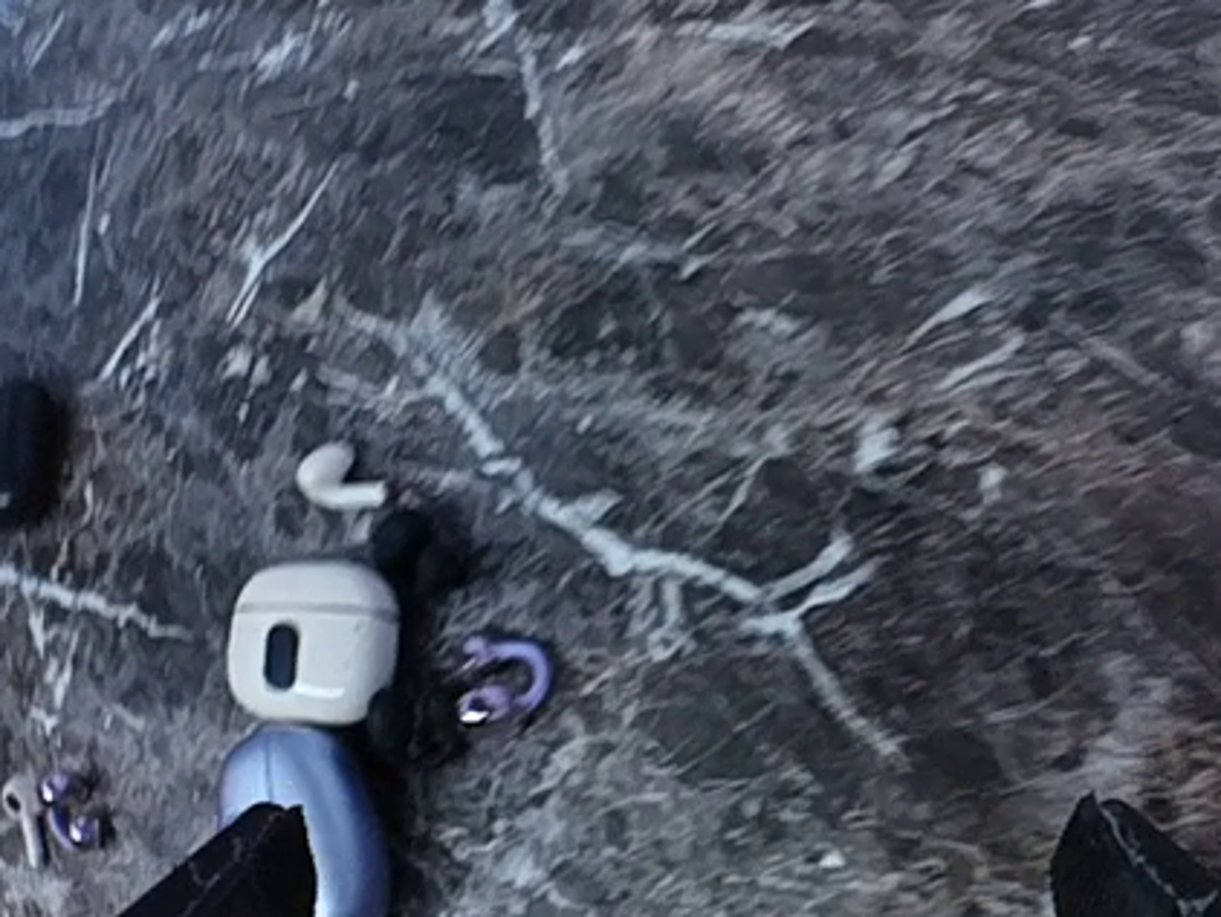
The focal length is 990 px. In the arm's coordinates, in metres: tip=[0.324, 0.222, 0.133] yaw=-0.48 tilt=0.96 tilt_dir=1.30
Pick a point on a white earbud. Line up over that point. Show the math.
White earbud: at (325, 467)
Where the gripper would land: (851, 852)
Gap right in the picture ~ -0.148 m
Gap up in the picture ~ 0.106 m
Picture right, in the arm's axes = (cos(yaw), sin(yaw)) = (cos(-0.48), sin(-0.48)) = (0.887, -0.462)
Picture up, in the arm's axes = (-sin(yaw), cos(yaw)) = (0.462, 0.887)
Move = gap right * picture right + gap up * picture up = -0.148 * (0.887, -0.462) + 0.106 * (0.462, 0.887) = (-0.082, 0.162) m
Target = tip + move = (0.324, 0.222) + (-0.082, 0.162) = (0.242, 0.384) m
Distance to move = sqrt((-0.082)**2 + 0.162**2) = 0.182 m
Lined up to begin with (within 0.02 m)? 0.182 >= 0.02, so no
